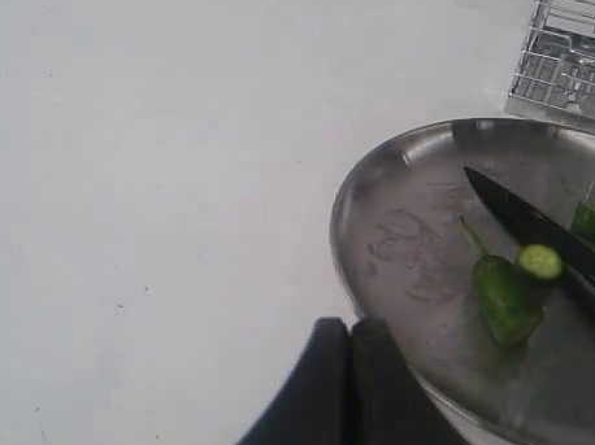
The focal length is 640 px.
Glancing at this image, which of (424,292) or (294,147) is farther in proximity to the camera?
(294,147)

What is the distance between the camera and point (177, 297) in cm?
32.3

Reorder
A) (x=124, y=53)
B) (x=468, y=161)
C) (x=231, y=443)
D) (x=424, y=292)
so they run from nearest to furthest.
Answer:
(x=231, y=443) → (x=424, y=292) → (x=468, y=161) → (x=124, y=53)

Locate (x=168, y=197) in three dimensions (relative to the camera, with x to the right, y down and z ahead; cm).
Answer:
(-7.6, -1.5, 38.4)

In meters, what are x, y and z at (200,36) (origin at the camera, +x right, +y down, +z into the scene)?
(-0.085, -0.163, 0.563)

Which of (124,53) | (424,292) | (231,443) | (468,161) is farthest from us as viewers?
(124,53)

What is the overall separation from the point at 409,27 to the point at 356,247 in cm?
34.1

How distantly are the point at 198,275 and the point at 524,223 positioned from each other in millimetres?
187

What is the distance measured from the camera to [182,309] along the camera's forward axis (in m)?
0.317

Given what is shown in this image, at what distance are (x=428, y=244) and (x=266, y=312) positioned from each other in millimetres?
100

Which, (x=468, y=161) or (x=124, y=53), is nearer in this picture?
(x=468, y=161)

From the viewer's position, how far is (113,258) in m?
0.343

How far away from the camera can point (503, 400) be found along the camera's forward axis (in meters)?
0.281

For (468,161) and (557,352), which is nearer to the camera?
(557,352)

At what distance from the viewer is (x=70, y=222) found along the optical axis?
363mm

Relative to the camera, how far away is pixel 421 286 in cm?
33.1

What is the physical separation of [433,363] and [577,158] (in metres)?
0.203

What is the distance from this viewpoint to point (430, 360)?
0.295m

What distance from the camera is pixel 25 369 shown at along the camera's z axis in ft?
0.953

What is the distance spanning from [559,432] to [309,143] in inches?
9.54

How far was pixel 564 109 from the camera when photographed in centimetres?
48.3

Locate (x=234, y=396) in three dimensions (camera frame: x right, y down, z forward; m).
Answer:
(-0.027, 0.074, 0.281)

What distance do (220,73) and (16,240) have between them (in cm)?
22.4
